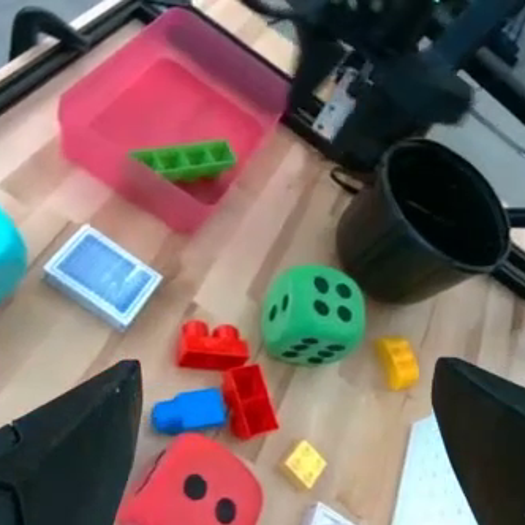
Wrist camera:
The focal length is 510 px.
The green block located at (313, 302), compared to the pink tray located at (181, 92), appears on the right side in the image.
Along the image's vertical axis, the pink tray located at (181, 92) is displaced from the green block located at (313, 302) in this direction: up.
